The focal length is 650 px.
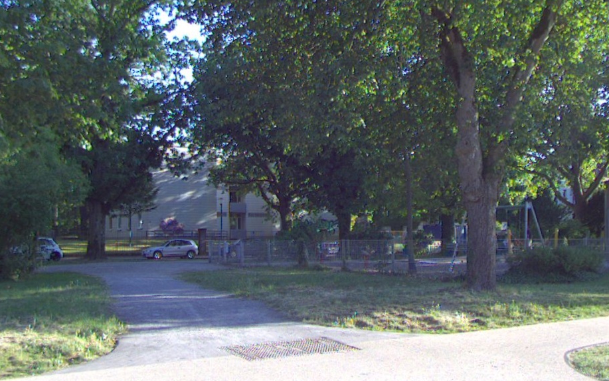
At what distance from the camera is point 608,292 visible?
45.2ft

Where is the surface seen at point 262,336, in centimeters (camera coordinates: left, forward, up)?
(59, 897, -194)

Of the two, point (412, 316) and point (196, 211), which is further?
point (196, 211)

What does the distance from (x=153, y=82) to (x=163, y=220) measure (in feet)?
118

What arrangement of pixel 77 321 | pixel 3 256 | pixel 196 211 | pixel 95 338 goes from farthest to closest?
pixel 196 211
pixel 3 256
pixel 77 321
pixel 95 338

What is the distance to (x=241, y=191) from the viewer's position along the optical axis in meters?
67.8

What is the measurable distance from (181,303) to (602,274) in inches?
466

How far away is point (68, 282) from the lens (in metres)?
15.5

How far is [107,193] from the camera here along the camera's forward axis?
1293 inches

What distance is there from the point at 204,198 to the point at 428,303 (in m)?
56.8

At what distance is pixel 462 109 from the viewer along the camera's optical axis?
13211 millimetres

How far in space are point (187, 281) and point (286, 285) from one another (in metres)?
3.12

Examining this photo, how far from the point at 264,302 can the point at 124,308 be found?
8.05 ft

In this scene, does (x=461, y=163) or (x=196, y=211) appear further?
(x=196, y=211)

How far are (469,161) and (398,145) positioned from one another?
7302mm

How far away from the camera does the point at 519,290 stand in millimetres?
13016

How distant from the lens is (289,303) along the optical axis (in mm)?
11444

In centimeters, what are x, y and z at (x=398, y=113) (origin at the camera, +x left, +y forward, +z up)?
(-211, 1515, 168)

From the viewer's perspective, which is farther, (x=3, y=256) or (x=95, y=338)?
(x=3, y=256)

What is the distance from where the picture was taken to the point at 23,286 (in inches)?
580

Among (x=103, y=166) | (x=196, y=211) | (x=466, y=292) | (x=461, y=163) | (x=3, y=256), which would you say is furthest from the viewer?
(x=196, y=211)

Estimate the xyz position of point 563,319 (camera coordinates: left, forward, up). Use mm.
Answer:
(-4185, 10688, -2015)

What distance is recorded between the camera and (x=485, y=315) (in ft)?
35.8
